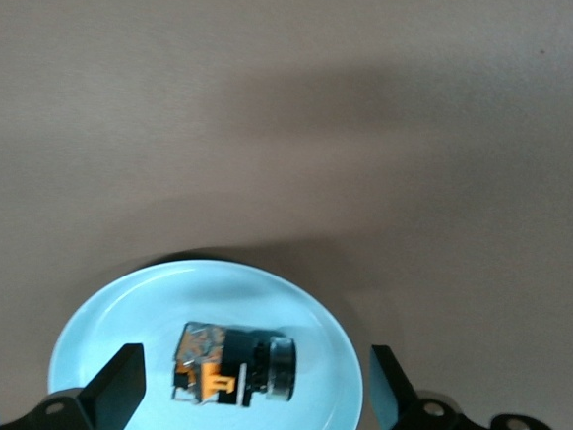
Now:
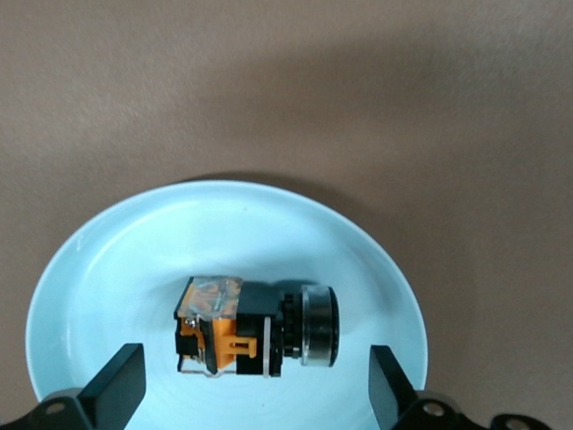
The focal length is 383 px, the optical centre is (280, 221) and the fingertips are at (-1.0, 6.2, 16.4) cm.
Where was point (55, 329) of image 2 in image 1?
[74, 364]
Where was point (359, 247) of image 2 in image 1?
[316, 310]
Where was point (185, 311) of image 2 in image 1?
[182, 355]
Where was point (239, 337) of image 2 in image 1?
[221, 376]
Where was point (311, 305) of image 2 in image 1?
[277, 354]
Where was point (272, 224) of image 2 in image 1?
[250, 289]
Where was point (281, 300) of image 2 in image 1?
[254, 347]
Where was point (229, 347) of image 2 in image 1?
[213, 383]
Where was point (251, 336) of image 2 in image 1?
[231, 376]
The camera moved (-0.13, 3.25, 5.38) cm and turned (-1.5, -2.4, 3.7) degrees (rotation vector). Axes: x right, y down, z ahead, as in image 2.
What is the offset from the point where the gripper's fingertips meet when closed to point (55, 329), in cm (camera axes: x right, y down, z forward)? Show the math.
Same point in image 1: (74, 364)
Lens distortion: small
With the camera's turn undone = (74, 364) rotated by (1.5, 2.4, -3.7) degrees = (105, 362)
Parallax in x = 105 − 55 = 50 px
Pixels from centre = 105 − 280 = -175 px
Depth = (focal length × move right − pixels from centre × move ahead) ÷ parallax = (383 × (-0.13) − (-175) × 5.38) ÷ 50 = (-49.79 − (-941.5)) ÷ 50 = 891.71 ÷ 50 = 17.8 cm
Right of the camera ≈ -10.6 cm
Down from the camera ≈ 5.1 cm
Offset = (right, down, depth) − fingertips = (-10.6, 5.1, 17.8) − (-1.0, 6.2, 16.4) = (-9.6, -1.1, 1.4) cm
Between the fingers? no
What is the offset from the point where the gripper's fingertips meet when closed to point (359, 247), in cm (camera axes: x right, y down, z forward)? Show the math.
Same point in image 1: (316, 310)
Lens distortion: small
With the camera's turn undone = (316, 310) rotated by (1.5, 2.4, -3.7) degrees = (337, 297)
Parallax in y = 297 − 247 = 50 px
Pixels from centre = 297 − 221 = 76 px
Depth = (focal length × move down − pixels from centre × move ahead) ÷ parallax = (383 × 3.25 − 76 × 5.38) ÷ 50 = (1244.75 − 408.88) ÷ 50 = 835.87 ÷ 50 = 16.7 cm
Right of the camera = (x − centre x) × depth ÷ focal length = (359 − 280) × 16.7 ÷ 383 = 3.4 cm
Down from the camera = (y − centre y) × depth ÷ focal length = (247 − 221) × 16.7 ÷ 383 = 1.1 cm
Offset = (right, down, depth) − fingertips = (3.4, 1.1, 16.7) − (-1.0, 6.2, 16.4) = (4.4, -5.1, 0.3) cm
Between the fingers? no
